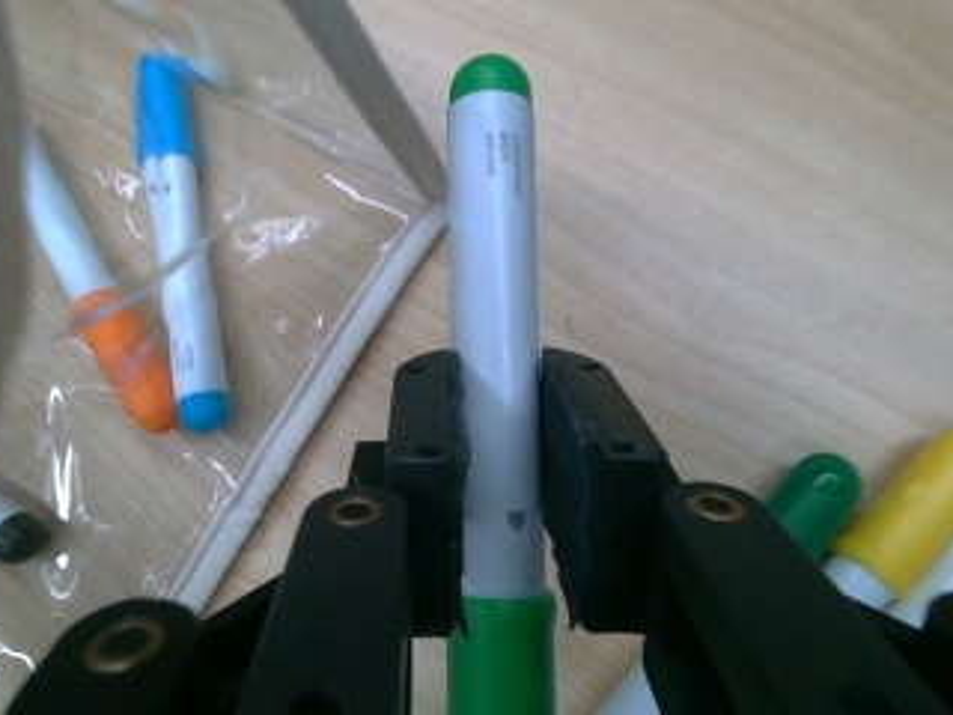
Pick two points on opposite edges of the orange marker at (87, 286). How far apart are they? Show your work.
Physical span ≈ 1.4 cm
Edge pixels: (69, 297), (111, 274)
Span in pixels = √((111 − 69)² + (297 − 274)²) = 48 px
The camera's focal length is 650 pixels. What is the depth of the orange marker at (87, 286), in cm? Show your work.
Distance = focal length × physical span ÷ span in pixels = 650 × 1.4 ÷ 48 = 19.0 cm
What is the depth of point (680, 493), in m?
0.073
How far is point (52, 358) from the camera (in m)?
0.210
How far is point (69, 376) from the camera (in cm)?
20.8
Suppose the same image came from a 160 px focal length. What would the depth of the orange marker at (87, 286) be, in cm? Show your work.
Distance = focal length × physical span ÷ span in pixels = 160 × 1.4 ÷ 48 = 4.7 cm
